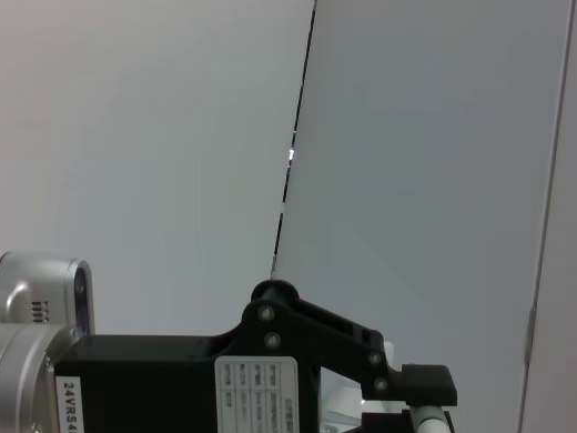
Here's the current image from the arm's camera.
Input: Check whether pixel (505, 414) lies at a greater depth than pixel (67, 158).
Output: nope
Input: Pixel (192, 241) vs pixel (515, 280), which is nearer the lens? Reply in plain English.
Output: Between pixel (192, 241) and pixel (515, 280), the one that comes first in depth is pixel (515, 280).
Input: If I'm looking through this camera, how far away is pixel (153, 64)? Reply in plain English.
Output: The distance between the lens and pixel (153, 64) is 775 mm.
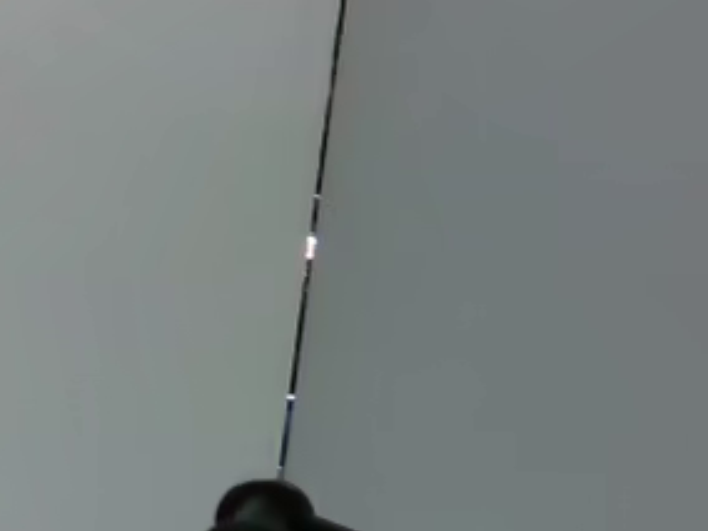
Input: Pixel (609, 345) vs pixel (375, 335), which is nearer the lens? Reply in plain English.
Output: Between pixel (609, 345) and pixel (375, 335), the one that comes first in depth is pixel (609, 345).
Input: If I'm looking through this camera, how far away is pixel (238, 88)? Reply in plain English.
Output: The distance between the lens and pixel (238, 88) is 881 mm.
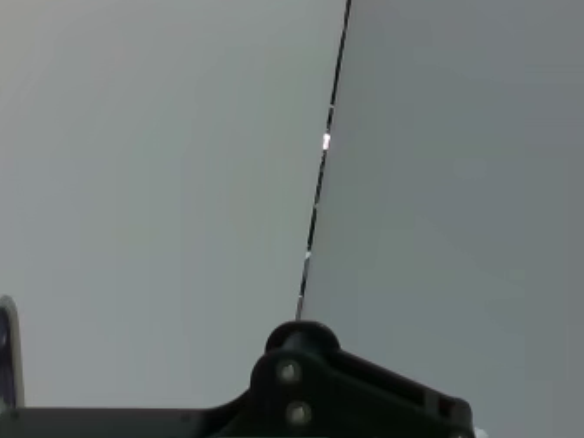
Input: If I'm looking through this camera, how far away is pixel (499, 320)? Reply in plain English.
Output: The distance between the lens and pixel (499, 320) is 676 mm.
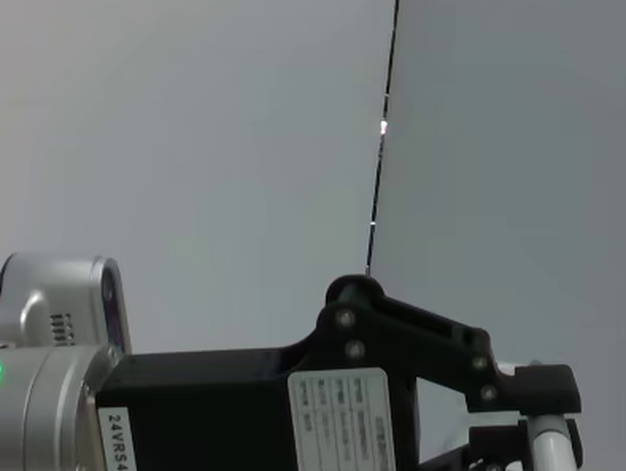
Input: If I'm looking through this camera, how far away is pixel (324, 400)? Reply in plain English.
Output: The distance between the lens and pixel (324, 400) is 249 mm.
